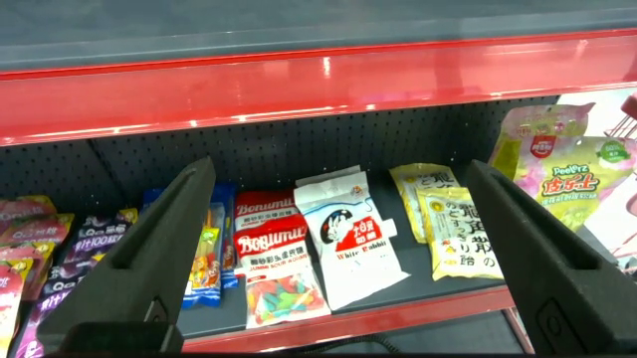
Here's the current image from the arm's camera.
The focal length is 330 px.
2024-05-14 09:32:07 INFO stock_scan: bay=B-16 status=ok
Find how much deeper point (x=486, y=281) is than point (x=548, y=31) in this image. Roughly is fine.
34 centimeters
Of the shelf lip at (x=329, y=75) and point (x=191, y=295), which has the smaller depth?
the shelf lip at (x=329, y=75)
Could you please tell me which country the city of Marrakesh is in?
Marrakesh is in Morocco.
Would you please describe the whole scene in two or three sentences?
Colourful bags of sweets or snacks stand and lie on a dark shelf with red edging. Two dark gripper fingers reach in from the lower left and lower right. A green and yellow bag sits at the far right, near a bright white area.
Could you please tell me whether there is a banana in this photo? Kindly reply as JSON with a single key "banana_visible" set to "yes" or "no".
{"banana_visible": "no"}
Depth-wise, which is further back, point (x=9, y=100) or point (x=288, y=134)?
point (x=288, y=134)
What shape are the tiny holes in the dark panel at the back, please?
The tiny holes look round.
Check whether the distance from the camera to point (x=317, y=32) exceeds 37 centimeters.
no
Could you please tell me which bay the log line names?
Bay B-16
